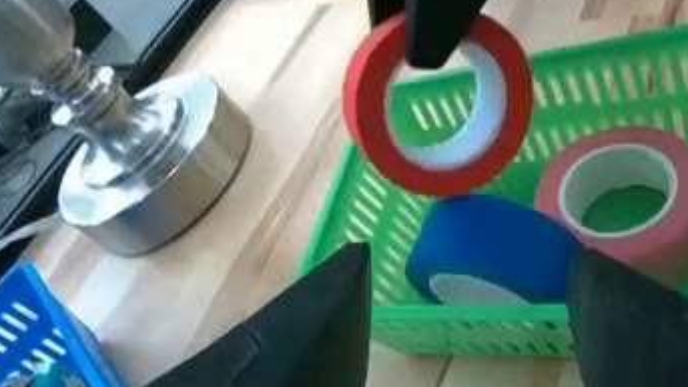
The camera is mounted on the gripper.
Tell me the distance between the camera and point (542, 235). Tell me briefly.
7.9 inches.
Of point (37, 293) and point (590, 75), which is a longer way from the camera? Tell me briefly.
Farther: point (37, 293)
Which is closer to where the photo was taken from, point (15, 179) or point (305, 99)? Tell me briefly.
Point (305, 99), I think.
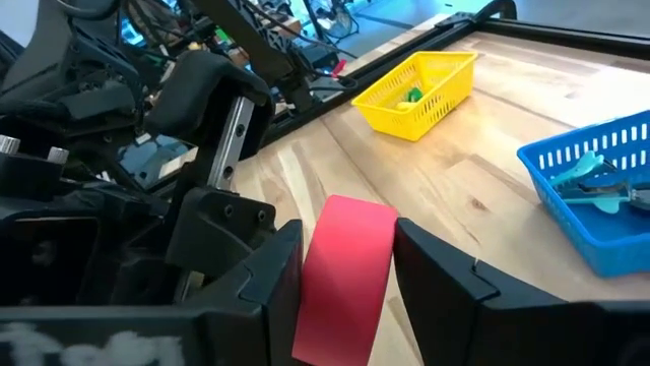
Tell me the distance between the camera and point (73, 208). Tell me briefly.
4.5 inches.
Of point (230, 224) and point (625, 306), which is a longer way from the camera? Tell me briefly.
Farther: point (230, 224)
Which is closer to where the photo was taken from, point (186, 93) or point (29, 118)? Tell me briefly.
Point (186, 93), I think.
